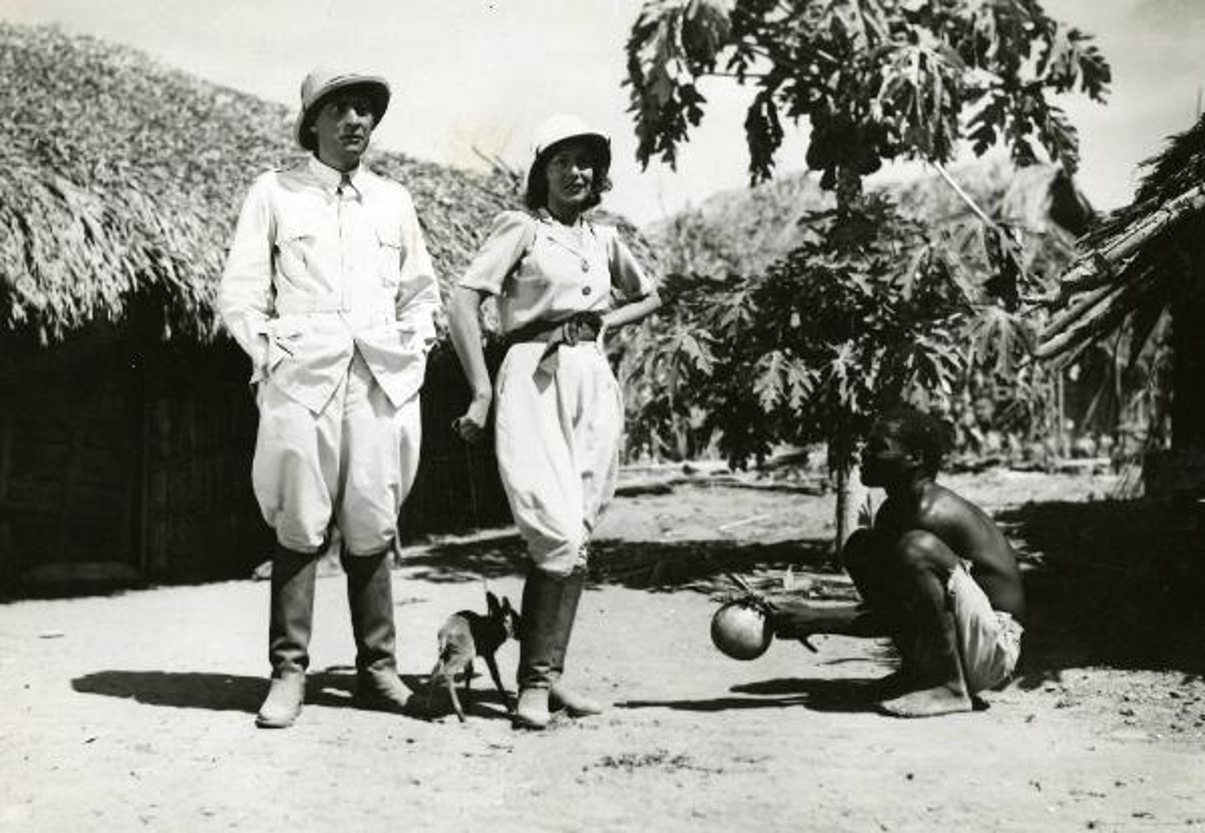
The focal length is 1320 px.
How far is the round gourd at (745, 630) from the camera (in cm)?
404.7
